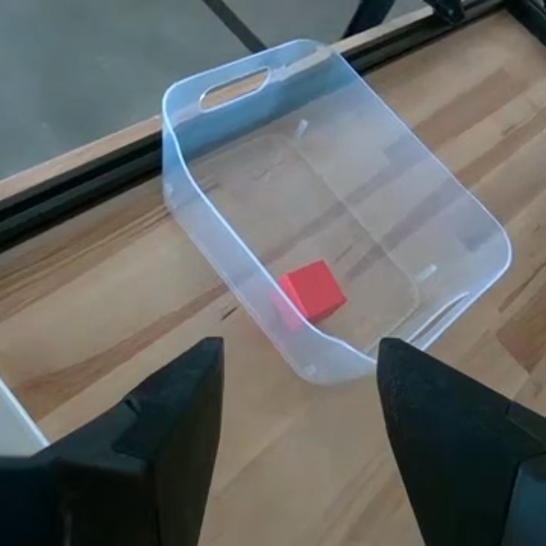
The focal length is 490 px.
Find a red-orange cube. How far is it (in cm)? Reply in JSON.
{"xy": [310, 285], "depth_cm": 30.1}
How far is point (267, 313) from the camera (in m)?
0.296
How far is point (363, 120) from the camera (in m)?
0.342
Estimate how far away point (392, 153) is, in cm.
33.9
